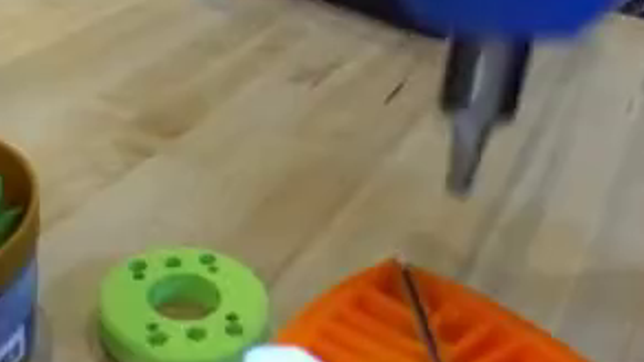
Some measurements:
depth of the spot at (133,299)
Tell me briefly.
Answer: The distance from the camera to the spot at (133,299) is 39.7 centimetres.
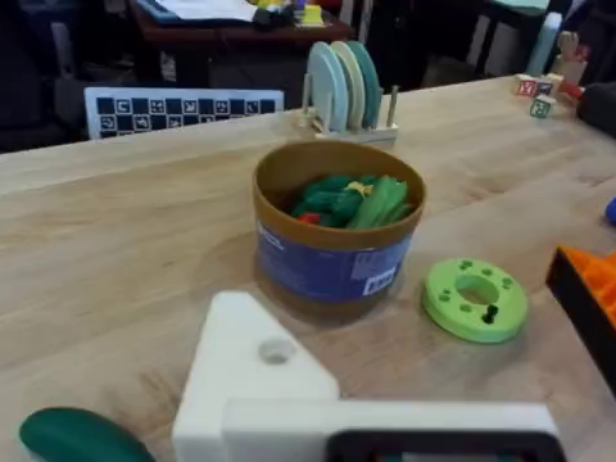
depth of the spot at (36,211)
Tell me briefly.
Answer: The distance from the camera to the spot at (36,211) is 47.0 centimetres.
